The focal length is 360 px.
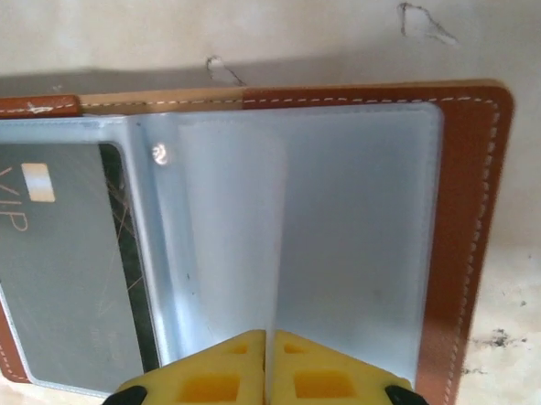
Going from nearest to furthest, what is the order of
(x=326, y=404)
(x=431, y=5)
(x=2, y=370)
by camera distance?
(x=326, y=404), (x=431, y=5), (x=2, y=370)

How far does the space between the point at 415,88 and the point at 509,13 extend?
0.029 meters

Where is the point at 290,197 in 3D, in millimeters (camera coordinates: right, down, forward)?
(6, -1, 101)

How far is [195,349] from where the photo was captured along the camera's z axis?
12.0cm

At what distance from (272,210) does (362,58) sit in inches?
1.85

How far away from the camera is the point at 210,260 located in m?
0.109

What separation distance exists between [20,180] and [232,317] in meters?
0.075

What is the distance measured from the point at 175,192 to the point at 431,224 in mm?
72

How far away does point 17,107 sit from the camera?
0.319 ft

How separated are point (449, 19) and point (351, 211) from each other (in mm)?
54

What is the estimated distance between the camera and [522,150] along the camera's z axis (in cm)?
9.8

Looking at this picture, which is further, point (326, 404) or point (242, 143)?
point (242, 143)

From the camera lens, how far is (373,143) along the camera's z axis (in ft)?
0.306

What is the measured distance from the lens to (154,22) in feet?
0.319

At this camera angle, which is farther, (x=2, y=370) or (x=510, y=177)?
(x=2, y=370)

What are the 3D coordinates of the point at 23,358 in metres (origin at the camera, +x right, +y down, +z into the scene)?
(-0.091, 0.058, 0.129)

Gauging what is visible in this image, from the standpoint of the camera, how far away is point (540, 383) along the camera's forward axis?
4.78 inches

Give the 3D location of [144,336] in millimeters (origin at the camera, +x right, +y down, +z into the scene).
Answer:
(-41, 44, 115)

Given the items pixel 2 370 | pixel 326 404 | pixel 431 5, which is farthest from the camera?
pixel 2 370

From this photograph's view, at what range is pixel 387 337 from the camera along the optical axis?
112 millimetres

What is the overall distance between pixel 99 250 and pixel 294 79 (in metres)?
0.075

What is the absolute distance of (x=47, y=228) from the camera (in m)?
0.107

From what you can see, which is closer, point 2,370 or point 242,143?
point 242,143
